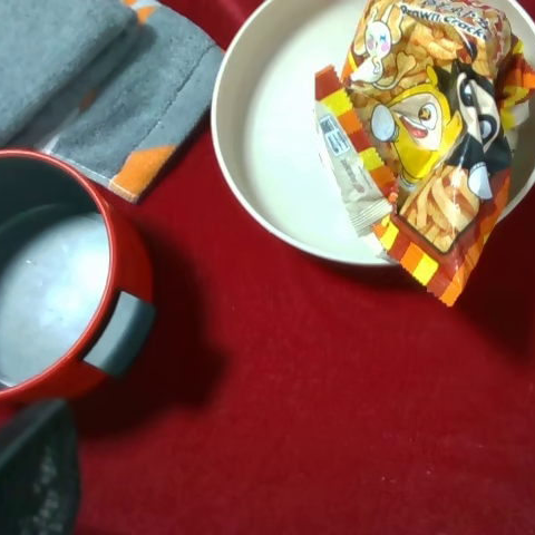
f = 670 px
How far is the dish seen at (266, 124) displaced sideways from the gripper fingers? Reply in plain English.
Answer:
The sideways correction needed to align the end effector with the dish seen at (266, 124) is 3.1 cm to the left.
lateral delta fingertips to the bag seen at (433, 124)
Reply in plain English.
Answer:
For the fingers to line up with the bag seen at (433, 124), the hand should shift 6.9 cm to the right.
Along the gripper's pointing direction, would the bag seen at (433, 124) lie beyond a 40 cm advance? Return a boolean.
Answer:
False
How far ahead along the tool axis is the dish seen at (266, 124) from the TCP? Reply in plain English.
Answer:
Only counting the approach direction, the dish seen at (266, 124) is forward of the fingertip plane by 35.4 cm.
